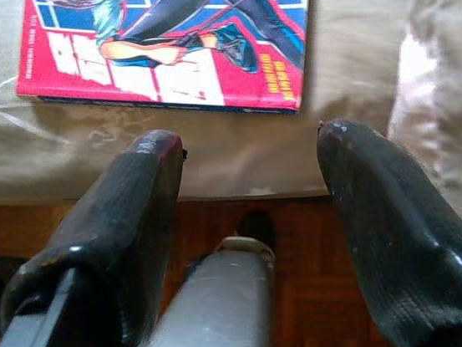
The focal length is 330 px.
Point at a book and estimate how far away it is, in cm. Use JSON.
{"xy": [210, 38], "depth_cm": 24.3}
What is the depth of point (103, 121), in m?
0.262
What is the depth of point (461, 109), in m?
0.175
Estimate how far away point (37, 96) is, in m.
0.251
